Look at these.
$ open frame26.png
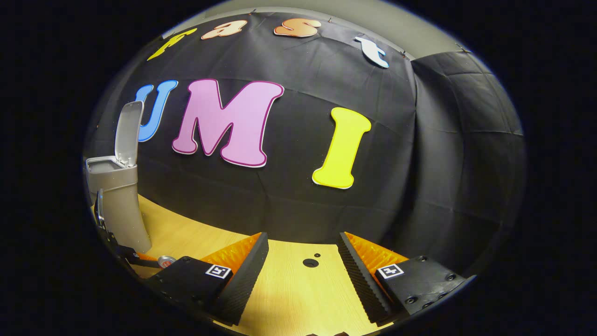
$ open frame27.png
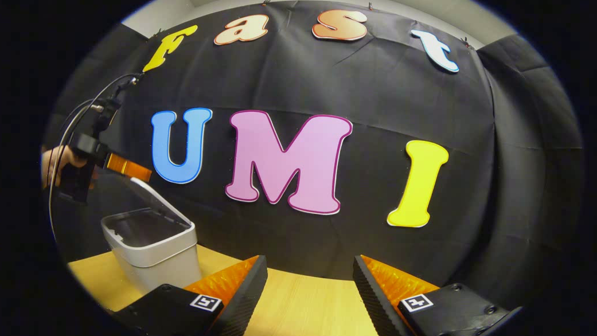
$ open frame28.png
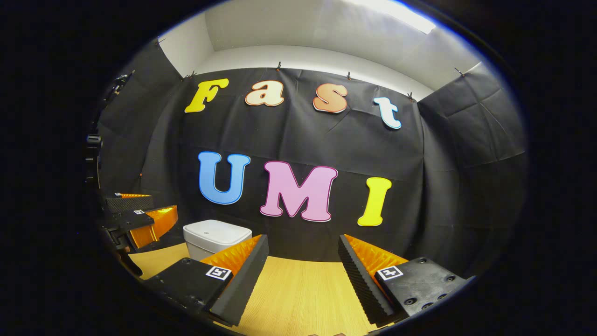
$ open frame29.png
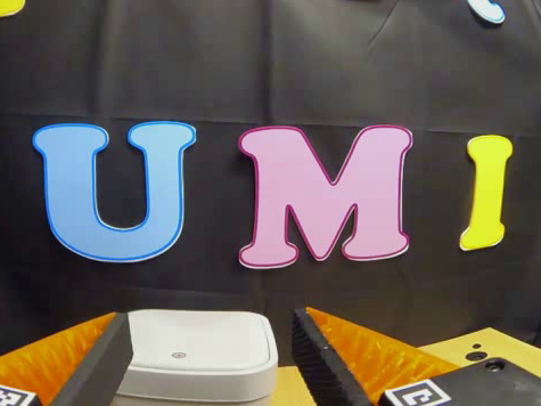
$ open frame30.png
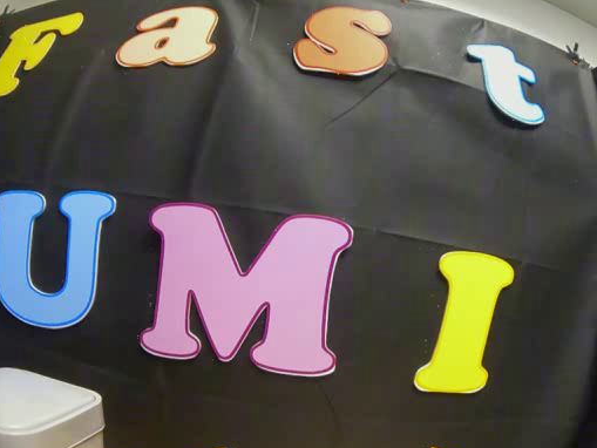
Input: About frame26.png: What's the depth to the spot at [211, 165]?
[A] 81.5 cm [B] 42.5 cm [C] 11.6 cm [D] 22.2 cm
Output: [B] 42.5 cm
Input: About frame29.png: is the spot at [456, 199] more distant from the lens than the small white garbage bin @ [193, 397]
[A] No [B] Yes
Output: [B] Yes
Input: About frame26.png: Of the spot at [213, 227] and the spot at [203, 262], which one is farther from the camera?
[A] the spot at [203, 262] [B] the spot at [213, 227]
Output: [B] the spot at [213, 227]
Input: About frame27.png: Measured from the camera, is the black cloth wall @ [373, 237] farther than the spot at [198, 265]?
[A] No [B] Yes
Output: [B] Yes
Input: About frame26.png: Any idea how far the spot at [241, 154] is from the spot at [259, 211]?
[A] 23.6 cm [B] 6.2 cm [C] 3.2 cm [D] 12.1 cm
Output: [A] 23.6 cm
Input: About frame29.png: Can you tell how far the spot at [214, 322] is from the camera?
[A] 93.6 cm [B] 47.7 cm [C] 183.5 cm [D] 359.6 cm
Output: [B] 47.7 cm
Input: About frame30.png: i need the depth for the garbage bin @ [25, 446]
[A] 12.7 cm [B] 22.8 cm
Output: [B] 22.8 cm
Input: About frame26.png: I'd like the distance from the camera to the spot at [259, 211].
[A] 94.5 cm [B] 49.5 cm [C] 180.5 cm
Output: [B] 49.5 cm
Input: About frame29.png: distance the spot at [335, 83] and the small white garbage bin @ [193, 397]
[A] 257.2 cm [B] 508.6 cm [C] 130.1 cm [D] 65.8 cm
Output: [D] 65.8 cm
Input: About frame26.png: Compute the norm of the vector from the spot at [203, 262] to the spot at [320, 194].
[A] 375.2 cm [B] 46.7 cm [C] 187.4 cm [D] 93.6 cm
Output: [B] 46.7 cm
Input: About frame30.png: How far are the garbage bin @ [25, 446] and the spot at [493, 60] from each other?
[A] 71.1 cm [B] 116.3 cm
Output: [B] 116.3 cm
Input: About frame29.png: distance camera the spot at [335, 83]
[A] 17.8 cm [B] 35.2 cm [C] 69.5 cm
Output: [C] 69.5 cm
